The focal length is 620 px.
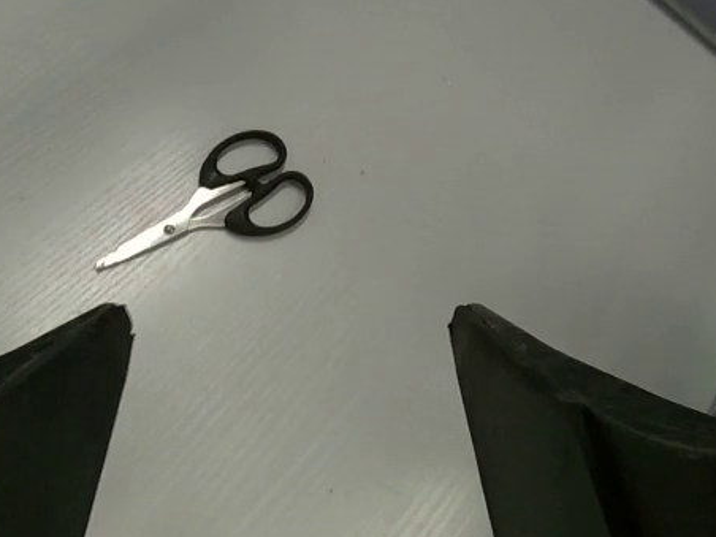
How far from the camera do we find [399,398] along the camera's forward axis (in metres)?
0.32

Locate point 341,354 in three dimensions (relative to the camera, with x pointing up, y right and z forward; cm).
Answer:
(-4.3, -0.9, 31.3)

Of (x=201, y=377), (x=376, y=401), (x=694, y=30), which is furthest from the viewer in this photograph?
(x=694, y=30)

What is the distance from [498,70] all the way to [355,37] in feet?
0.32

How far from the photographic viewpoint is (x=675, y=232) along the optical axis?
410 millimetres

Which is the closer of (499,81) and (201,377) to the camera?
(201,377)

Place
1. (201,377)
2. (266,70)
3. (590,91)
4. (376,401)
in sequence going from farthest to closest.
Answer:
(590,91) > (266,70) > (376,401) > (201,377)

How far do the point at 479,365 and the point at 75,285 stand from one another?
218 mm

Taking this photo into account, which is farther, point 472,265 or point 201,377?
point 472,265

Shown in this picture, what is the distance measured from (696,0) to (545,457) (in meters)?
0.56

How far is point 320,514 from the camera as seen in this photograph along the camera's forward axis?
286mm

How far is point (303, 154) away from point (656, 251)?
0.757 feet

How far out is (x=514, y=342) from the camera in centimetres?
11.5

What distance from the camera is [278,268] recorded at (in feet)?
1.04

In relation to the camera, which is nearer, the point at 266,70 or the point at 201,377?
the point at 201,377

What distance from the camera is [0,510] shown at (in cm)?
8.8

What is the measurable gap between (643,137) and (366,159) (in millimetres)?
205

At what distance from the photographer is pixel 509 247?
0.37 meters

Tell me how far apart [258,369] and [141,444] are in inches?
2.46

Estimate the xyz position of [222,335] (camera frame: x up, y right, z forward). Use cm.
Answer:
(-3.2, -6.6, 29.7)

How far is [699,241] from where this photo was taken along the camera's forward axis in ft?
1.36

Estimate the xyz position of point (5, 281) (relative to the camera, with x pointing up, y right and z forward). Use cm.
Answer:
(-0.6, -16.2, 27.3)

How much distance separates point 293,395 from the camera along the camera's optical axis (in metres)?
0.30
